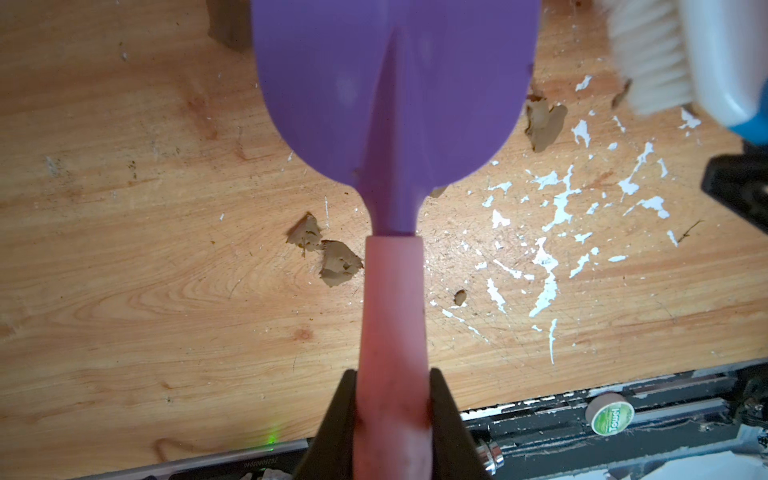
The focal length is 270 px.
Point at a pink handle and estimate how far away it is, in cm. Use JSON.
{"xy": [393, 422], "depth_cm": 6.4}
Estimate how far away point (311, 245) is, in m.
0.204
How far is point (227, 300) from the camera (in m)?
0.214
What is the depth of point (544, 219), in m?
0.210
